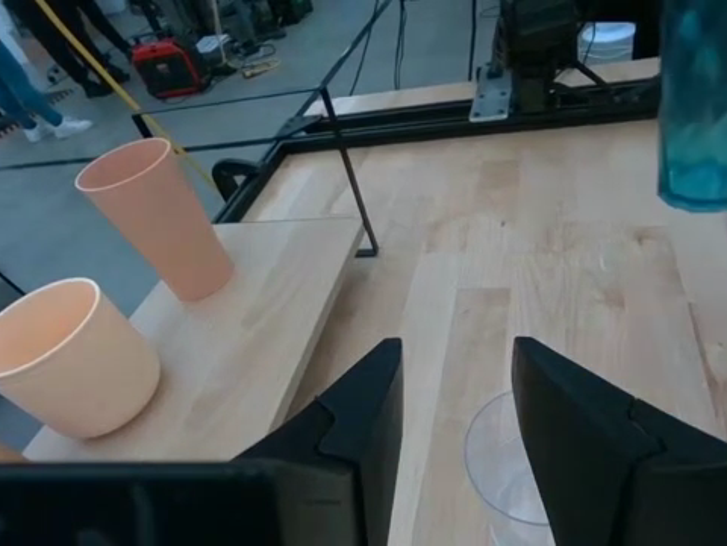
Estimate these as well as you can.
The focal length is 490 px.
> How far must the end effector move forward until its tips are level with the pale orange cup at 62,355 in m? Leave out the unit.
0.165
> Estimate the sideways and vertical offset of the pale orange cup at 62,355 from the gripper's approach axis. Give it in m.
left: 0.225; down: 0.090
